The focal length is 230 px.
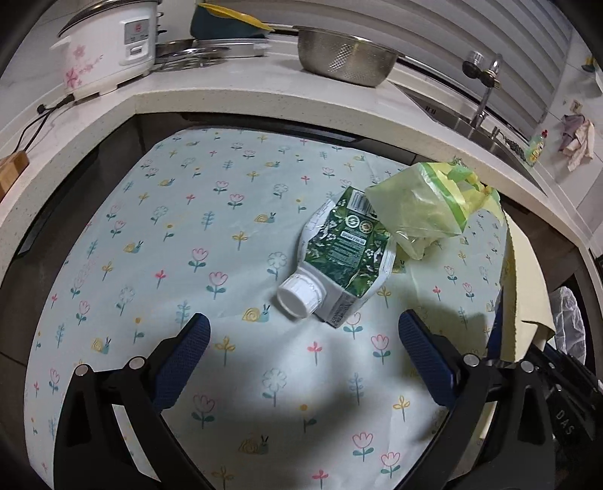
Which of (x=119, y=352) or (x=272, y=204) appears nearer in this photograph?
(x=119, y=352)

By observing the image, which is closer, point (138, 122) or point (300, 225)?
point (300, 225)

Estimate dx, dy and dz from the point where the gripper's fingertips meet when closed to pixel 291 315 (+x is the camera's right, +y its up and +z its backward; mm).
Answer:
(-8, -17, -36)

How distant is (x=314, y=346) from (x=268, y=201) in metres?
0.152

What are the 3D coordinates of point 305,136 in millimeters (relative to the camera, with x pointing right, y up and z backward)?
(5, 172, -339)

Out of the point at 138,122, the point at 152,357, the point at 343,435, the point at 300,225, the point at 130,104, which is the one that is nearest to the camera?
the point at 152,357

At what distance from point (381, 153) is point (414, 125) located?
77 millimetres

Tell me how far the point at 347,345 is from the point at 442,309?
0.106m

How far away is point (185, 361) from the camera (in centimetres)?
8.1

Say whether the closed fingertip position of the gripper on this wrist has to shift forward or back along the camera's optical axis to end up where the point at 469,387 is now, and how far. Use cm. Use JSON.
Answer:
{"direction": "back", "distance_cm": 8.1}

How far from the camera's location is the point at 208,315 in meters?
0.156

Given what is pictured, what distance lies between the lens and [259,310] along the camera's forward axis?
0.166 metres

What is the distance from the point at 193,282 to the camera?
0.170 metres

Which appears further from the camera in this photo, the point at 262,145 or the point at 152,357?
the point at 262,145

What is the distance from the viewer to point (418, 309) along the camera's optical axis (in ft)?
0.607

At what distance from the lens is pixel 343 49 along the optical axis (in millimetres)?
347

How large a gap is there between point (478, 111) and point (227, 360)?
40.48 inches

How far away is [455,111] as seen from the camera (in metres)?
0.672

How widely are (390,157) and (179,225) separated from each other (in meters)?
0.332

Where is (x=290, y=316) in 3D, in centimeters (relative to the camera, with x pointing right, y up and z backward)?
(-0.9, -5.3, -16.6)

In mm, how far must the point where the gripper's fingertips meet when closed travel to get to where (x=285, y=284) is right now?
20

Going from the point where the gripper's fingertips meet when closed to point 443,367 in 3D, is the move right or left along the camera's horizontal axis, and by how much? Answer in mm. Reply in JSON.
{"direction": "right", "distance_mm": 52}

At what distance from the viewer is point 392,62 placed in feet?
1.278

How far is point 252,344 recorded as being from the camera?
149 mm

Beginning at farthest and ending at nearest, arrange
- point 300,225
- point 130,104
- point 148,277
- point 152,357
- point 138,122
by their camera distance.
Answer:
point 138,122 → point 130,104 → point 300,225 → point 148,277 → point 152,357

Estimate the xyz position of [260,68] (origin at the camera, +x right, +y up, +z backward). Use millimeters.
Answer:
(-92, 383, -392)

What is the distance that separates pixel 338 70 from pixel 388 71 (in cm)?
13.5
